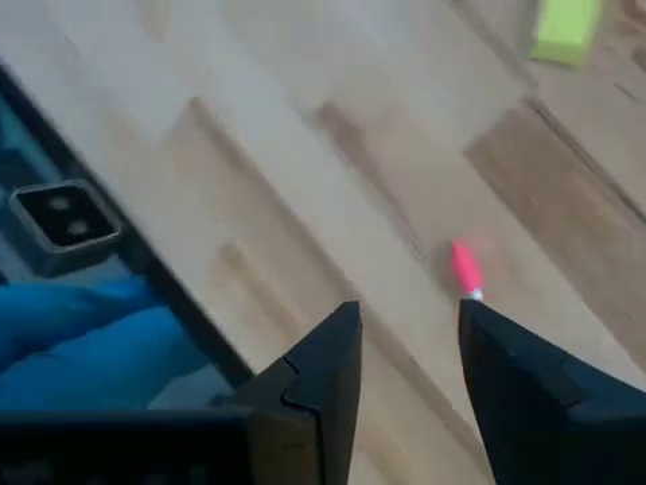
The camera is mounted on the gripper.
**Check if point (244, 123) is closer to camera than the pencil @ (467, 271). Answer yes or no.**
No.

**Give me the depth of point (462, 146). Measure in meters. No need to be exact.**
That's 0.19 m.

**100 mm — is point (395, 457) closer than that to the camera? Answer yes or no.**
No.

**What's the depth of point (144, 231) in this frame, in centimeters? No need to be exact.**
Looks like 29 cm.

